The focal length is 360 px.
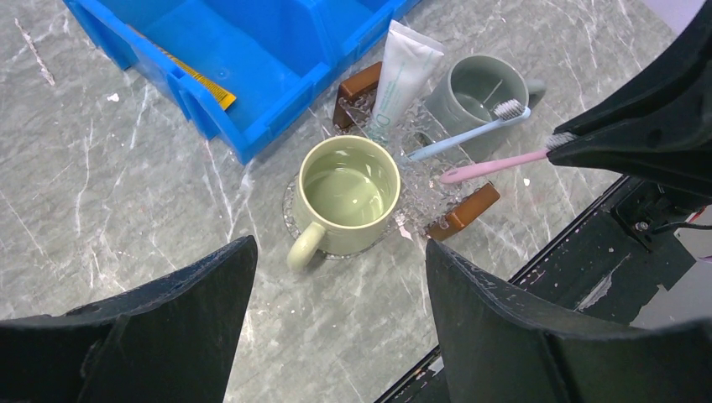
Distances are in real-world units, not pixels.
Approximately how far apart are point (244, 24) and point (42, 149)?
264mm

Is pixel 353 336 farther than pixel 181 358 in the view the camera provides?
Yes

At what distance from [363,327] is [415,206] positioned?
13.8cm

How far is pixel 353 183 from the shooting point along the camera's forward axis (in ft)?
1.341

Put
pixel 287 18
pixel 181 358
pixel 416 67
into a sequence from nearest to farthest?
1. pixel 181 358
2. pixel 416 67
3. pixel 287 18

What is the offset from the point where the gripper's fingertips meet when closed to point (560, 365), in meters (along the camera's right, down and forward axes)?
(0.036, 0.006, -0.097)

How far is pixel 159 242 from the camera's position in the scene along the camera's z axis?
369 millimetres

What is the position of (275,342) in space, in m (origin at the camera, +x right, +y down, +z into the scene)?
(-0.078, 0.136, 0.356)

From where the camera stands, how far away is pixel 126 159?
0.391 meters

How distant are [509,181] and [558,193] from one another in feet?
0.224

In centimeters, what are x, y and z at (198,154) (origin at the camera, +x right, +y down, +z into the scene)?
(-17.5, -5.6, 40.5)

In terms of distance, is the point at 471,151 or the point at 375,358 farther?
the point at 471,151

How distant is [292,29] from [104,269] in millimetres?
314

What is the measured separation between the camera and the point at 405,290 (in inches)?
15.40

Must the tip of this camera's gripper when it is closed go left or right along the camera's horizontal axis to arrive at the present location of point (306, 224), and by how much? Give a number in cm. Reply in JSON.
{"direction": "left", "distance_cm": 4.1}

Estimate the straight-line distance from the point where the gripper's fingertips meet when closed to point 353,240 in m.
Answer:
0.192

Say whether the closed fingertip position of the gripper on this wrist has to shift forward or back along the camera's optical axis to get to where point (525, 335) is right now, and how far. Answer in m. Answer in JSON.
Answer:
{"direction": "back", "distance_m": 0.087}

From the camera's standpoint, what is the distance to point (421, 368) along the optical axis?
0.369 m

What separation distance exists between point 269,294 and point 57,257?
8.22 inches

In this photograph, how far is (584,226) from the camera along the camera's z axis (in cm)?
44.8

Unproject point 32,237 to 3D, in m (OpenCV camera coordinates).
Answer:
(-0.317, 0.033, 0.352)

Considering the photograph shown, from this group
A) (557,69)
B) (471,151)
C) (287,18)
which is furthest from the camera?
(557,69)

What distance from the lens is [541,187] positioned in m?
0.458

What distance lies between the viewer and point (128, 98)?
41.3 cm

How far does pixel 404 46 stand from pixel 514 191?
249 mm

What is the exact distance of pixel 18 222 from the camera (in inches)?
13.96

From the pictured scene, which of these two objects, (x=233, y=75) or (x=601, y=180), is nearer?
(x=233, y=75)
